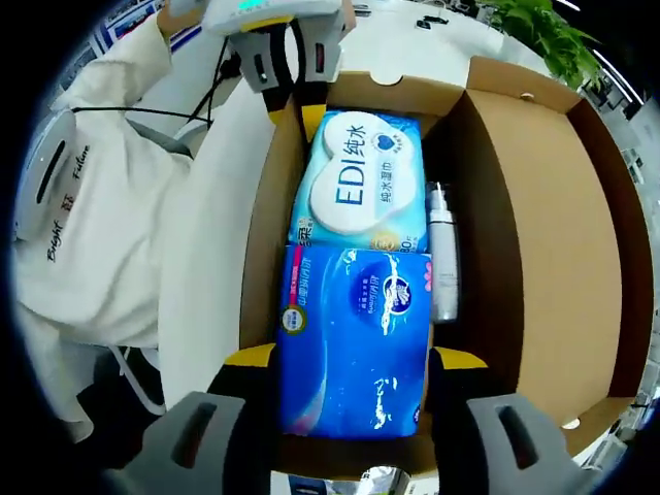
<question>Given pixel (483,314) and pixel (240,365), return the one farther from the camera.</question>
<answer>pixel (483,314)</answer>
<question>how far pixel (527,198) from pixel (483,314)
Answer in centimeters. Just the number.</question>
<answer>8.8</answer>
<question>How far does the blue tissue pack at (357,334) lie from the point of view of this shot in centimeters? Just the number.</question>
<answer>12.2</answer>
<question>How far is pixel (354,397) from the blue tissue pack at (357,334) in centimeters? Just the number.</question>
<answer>4.2</answer>
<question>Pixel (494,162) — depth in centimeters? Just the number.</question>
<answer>12.1</answer>
